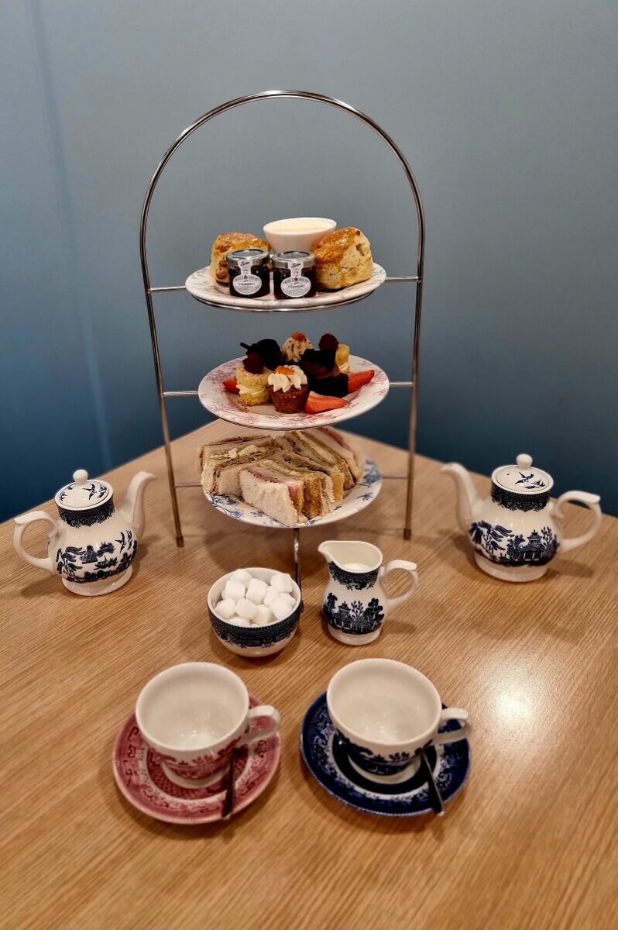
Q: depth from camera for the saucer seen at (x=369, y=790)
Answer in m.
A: 0.748 metres.
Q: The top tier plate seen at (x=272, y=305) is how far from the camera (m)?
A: 0.868 metres.
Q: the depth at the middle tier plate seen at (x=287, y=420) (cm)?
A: 91.5 centimetres.
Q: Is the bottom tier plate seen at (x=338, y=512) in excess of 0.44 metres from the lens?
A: Yes.
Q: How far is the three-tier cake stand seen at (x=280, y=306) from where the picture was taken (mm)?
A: 866 millimetres.
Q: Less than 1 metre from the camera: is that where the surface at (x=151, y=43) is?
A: No.
